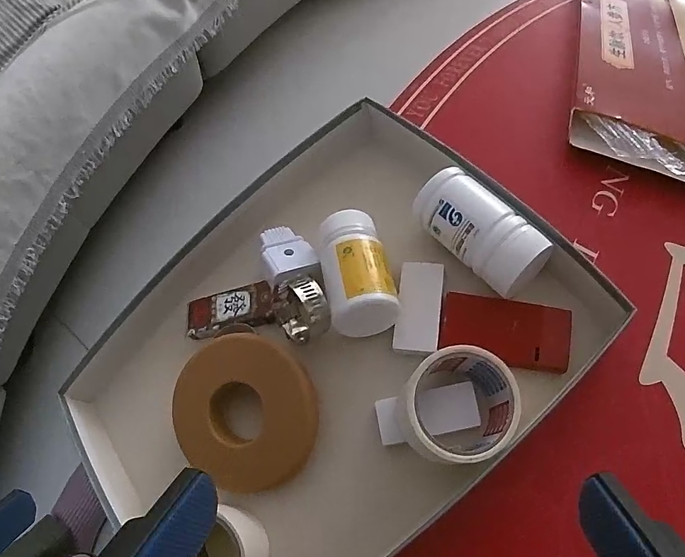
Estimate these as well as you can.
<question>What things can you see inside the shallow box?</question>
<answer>Two white bottles, rolls of tape, a metal clamp, a white plug-like item, a red box, a small dark red packet and white blocks.</answer>
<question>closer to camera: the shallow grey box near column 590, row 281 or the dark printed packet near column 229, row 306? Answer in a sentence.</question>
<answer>The shallow grey box sits closer.</answer>
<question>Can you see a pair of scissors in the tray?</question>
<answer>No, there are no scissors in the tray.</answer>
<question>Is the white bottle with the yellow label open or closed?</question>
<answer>Closed, with its cap on.</answer>
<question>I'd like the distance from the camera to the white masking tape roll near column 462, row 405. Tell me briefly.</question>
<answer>Around 7.7 in.</answer>
